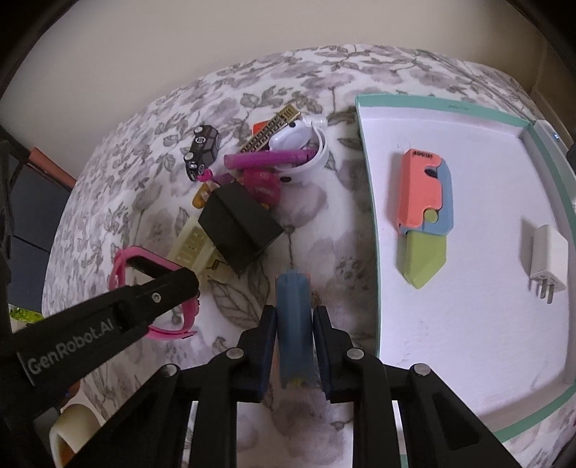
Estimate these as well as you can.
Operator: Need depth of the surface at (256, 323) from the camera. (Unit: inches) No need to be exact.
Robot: 6 inches
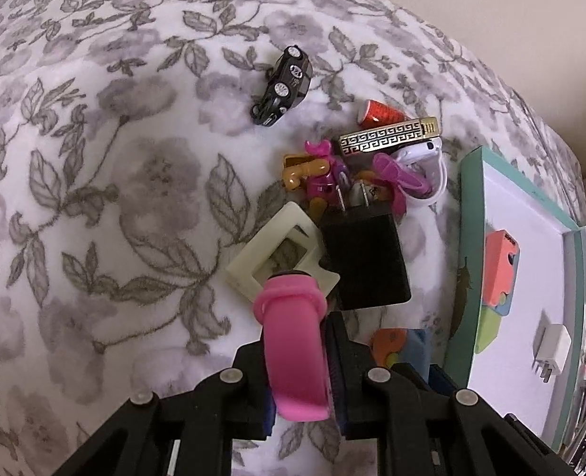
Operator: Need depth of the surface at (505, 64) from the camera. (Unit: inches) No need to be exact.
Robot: 12 inches
